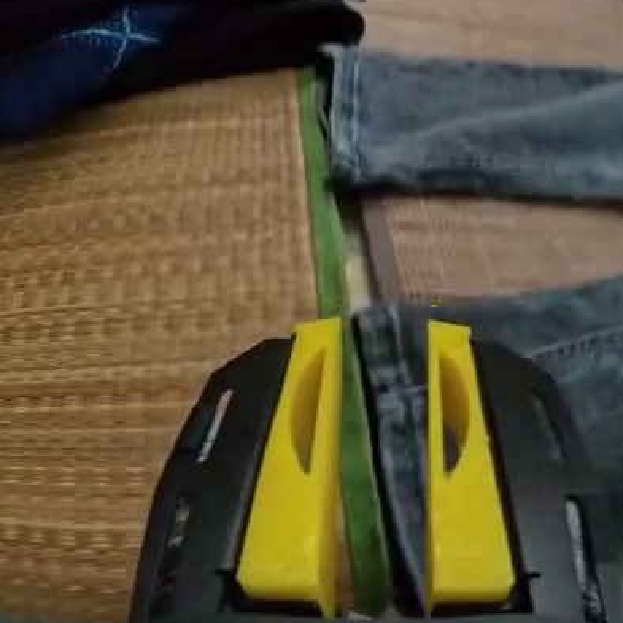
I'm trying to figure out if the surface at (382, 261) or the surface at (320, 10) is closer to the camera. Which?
The surface at (382, 261).

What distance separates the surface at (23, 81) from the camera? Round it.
About 33 cm.

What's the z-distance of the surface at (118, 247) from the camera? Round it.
About 32 cm.

